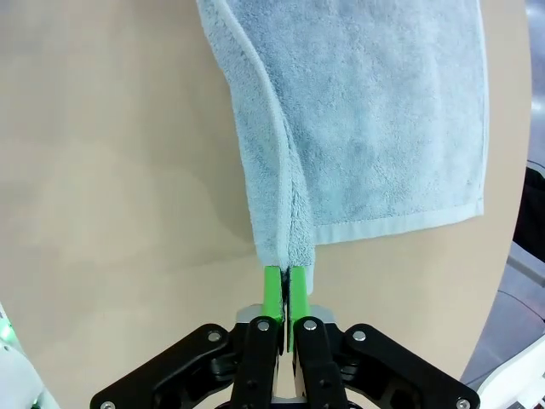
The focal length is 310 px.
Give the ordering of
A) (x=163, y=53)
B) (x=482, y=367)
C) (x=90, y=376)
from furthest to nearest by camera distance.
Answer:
(x=482, y=367) > (x=90, y=376) > (x=163, y=53)

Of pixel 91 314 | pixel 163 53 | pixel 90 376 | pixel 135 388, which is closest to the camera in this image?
pixel 135 388

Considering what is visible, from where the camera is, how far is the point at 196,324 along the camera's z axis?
0.254m

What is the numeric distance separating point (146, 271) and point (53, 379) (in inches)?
7.97

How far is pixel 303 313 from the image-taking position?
11.2 cm

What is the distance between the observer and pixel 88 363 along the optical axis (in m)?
0.247

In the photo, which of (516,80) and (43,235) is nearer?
(43,235)

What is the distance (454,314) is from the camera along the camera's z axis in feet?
1.086

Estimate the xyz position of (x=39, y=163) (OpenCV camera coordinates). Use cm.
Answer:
(-17.8, -3.7, 18.5)

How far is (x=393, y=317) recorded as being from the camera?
0.991 feet

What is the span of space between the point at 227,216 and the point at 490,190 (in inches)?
10.93

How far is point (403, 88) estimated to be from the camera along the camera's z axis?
0.224m

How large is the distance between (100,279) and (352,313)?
23.3cm

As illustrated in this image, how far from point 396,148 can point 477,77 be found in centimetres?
12.5

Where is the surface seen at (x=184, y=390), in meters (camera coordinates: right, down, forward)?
(-0.029, 0.057, 0.085)

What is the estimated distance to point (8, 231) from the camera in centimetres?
19.3

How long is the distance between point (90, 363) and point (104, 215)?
6.51 inches

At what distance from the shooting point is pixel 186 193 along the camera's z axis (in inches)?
8.59

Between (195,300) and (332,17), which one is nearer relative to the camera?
(332,17)

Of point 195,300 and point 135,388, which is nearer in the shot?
point 135,388

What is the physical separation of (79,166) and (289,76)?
0.166 metres

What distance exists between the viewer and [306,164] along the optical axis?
0.229 m

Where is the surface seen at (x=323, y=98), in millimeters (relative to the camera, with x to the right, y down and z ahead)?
(36, -83, 215)
